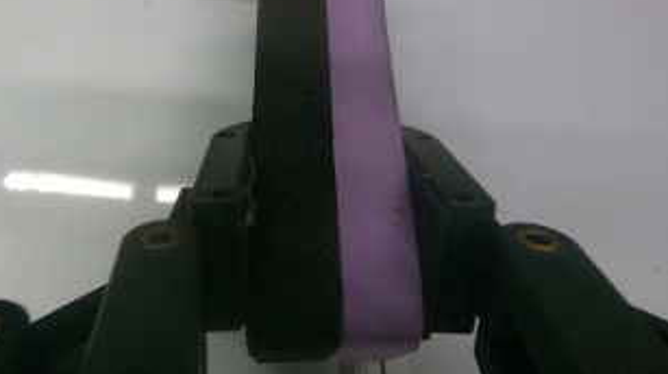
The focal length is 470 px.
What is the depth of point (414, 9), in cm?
18.5
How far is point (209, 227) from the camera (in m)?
0.073
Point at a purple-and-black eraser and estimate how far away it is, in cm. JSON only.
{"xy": [334, 253], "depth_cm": 7.9}
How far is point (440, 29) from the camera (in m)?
0.181
